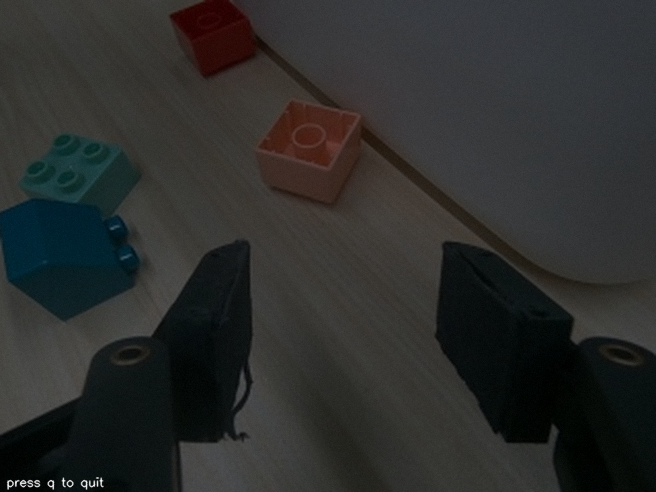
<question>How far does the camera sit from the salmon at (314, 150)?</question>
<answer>6.7 inches.</answer>
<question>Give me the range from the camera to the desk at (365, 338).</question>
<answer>5.9 inches.</answer>
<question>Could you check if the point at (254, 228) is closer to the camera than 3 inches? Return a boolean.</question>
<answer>False</answer>
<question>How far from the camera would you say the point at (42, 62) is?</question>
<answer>9.8 inches.</answer>
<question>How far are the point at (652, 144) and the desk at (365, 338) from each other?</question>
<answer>3.6 inches.</answer>
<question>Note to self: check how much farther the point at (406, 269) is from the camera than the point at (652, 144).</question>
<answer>2.5 inches.</answer>
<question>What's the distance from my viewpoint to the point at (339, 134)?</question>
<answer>7.0 inches.</answer>
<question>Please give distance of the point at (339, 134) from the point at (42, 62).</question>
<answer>7.7 inches.</answer>
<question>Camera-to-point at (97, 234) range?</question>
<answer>6.2 inches.</answer>
